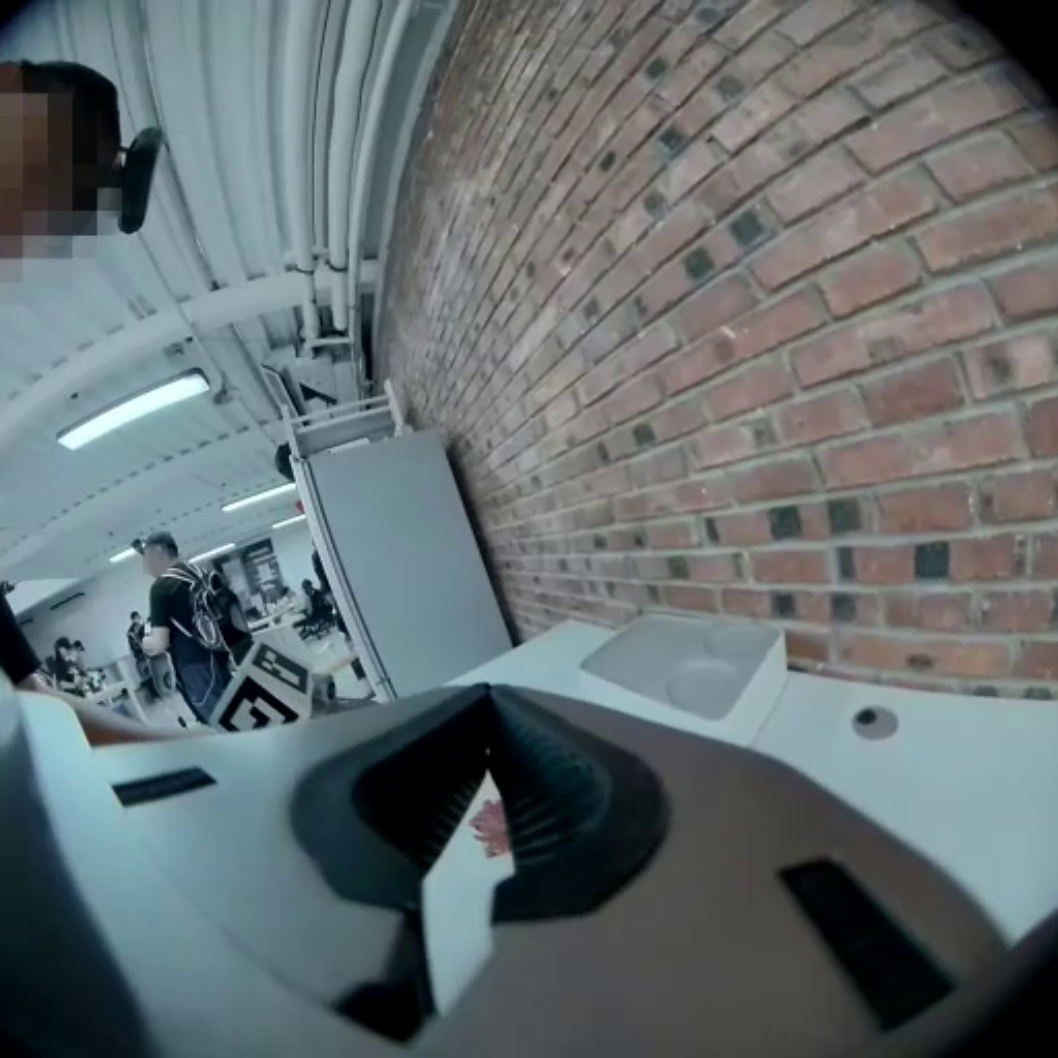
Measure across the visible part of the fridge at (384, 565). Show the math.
Actual size ~ 54.0 cm
Opposite edges: (331, 585), (472, 535)
Apparent size = sqrt((472 - 331)**2 + (585 - 535)**2) = 150 px
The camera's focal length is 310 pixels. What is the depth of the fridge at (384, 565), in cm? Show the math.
Depth = focal length * actual size / apparent size = 310 * 54.0 / 150 = 111.6 cm
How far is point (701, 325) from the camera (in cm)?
32.6
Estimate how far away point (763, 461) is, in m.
0.322
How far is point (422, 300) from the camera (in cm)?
106.6
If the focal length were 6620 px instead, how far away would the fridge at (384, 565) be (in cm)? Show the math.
Depth = focal length * actual size / apparent size = 6620 * 54.0 / 150 = 2383.2 cm
